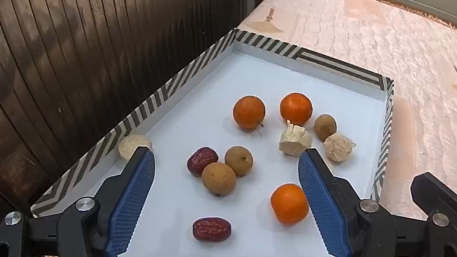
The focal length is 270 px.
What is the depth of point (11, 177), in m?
0.240
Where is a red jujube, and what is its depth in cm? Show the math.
Position in the image: (202, 161)
Edges: (189, 171), (213, 150)
Size in the image = √((213 - 189)² + (171 - 150)²) = 32 px
True size ≈ 2.7 cm
Distance = focal length × true size / size in the image = 270 × 2.7 / 32 = 22.8 cm
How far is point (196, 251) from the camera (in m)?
0.172
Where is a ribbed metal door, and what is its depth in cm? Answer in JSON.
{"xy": [78, 14], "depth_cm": 30.2}
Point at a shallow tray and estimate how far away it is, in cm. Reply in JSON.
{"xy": [272, 47], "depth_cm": 34.2}
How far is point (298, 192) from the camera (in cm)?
18.1
